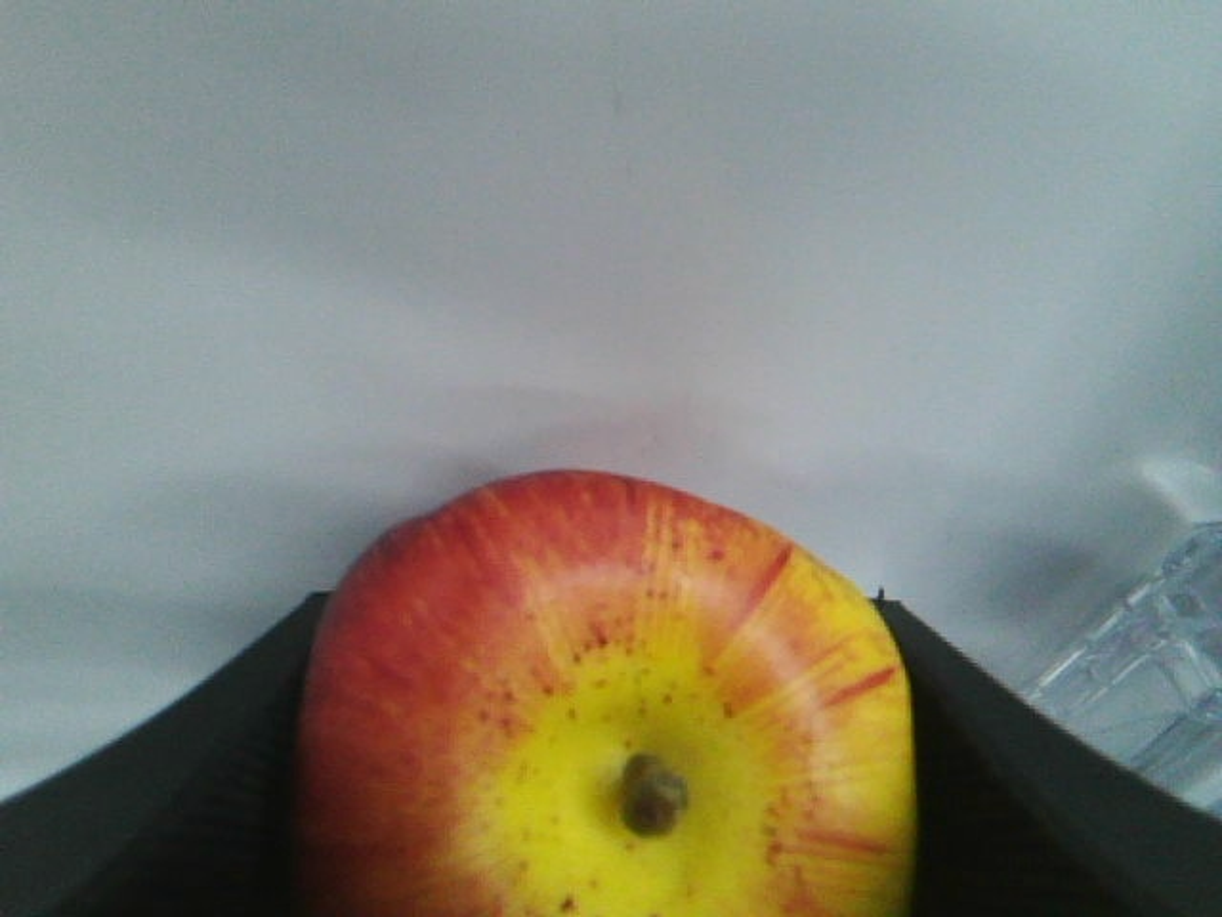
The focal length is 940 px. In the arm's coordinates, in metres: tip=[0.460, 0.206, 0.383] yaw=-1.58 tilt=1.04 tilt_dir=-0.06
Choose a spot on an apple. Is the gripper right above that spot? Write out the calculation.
Apple: pixel (613, 707)
Where the gripper would land: (611, 665)
Gap right in the picture ≈ -0.003 m
Gap up in the picture ≈ -0.014 m
Picture right, in the arm's axes = (cos(yaw), sin(yaw)) = (cos(-1.58), sin(-1.58)) = (-0.009, -1.000)
Picture up, in the arm's axes = (-sin(yaw), cos(yaw)) = (1.000, -0.009)
Move = gap right × picture right + gap up × picture up = -0.003 × (-0.009, -1.000) + (-0.014) × (1.000, -0.009) = (-0.014, 0.003) m
Goal = tip + move = (0.460, 0.206) + (-0.014, 0.003) = (0.446, 0.209) m
Length of the move = √((-0.014)² + 0.003²) = 0.014 m
Lined up (within 0.02 m)? 0.014 < 0.02, so yes
